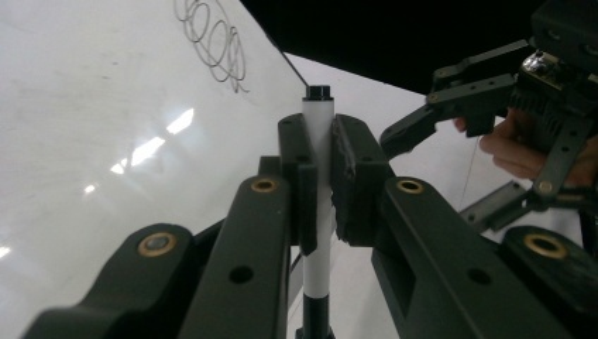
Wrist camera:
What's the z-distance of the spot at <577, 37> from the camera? Approx. 14.0 cm.
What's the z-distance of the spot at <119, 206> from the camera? Approx. 17.1 cm.
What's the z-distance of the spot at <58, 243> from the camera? Approx. 15.1 cm.
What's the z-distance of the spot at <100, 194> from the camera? Approx. 16.8 cm.
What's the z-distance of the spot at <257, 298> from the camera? Approx. 4.9 cm.
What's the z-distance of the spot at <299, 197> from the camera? Approx. 8.5 cm.
